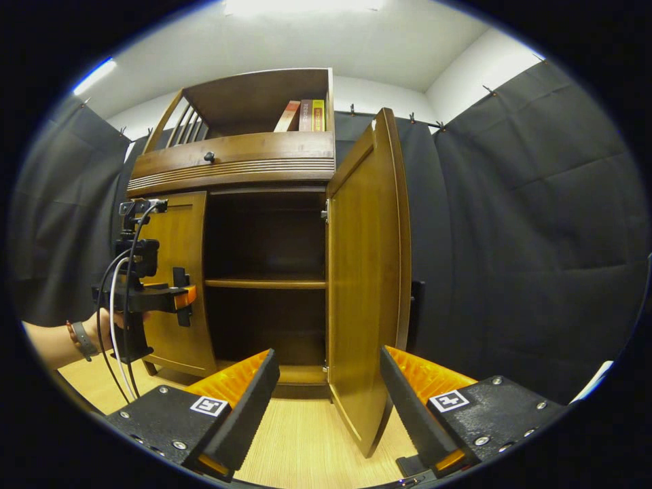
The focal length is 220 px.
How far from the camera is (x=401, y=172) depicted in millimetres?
158

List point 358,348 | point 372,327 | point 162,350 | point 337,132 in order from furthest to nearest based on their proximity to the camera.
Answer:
point 337,132 → point 162,350 → point 358,348 → point 372,327

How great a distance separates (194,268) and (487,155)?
1.258m

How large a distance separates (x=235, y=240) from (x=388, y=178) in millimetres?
730

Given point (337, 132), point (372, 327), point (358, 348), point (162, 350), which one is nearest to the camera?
point (372, 327)

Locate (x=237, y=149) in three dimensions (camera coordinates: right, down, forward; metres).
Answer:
(-0.215, -0.264, 0.453)

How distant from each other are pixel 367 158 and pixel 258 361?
0.767 feet

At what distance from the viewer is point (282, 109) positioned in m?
0.767

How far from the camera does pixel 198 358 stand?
416mm

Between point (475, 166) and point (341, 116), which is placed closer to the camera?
point (475, 166)

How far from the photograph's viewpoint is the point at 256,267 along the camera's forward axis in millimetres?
784

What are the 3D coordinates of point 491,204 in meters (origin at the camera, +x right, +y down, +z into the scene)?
(0.756, -0.211, 0.766)

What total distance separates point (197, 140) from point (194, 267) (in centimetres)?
84.1

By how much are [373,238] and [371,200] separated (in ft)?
0.146

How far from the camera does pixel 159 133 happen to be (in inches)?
19.12

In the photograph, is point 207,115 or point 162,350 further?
point 207,115

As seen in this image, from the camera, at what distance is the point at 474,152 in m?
0.825

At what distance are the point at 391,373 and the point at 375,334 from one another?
0.288 ft

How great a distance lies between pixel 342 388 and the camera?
1.050 feet

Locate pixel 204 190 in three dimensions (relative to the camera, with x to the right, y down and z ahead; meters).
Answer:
(-0.289, -0.149, 0.447)

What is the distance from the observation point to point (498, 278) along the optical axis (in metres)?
0.712

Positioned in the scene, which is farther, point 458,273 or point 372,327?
point 458,273

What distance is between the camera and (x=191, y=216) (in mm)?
439
